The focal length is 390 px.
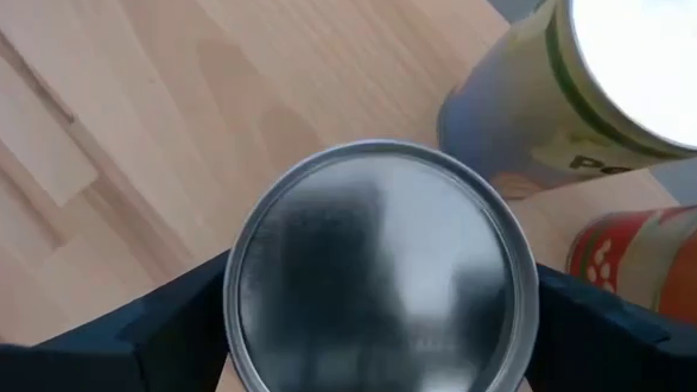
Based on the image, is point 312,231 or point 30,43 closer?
point 312,231

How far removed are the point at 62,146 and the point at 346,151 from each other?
33.2 centimetres

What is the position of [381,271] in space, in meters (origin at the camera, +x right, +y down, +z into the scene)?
(0.007, 0.016, 0.083)

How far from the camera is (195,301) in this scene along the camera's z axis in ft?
0.25

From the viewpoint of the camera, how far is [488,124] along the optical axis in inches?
5.73

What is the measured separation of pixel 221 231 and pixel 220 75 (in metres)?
0.07

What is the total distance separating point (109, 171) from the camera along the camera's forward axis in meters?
0.32

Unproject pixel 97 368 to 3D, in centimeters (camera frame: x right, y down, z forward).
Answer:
(-3.4, 2.3, 5.0)

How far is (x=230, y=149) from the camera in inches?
7.12

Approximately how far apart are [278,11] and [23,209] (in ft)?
0.91

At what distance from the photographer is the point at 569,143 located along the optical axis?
113mm

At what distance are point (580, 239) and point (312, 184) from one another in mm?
159

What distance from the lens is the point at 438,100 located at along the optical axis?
0.643 ft

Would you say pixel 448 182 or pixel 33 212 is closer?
pixel 448 182

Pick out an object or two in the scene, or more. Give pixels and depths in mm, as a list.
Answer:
- silver-topped can (380, 292): 82 mm

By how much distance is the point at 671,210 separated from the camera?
0.502 ft

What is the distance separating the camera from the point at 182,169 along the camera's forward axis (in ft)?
0.58

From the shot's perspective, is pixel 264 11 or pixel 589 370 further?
pixel 264 11
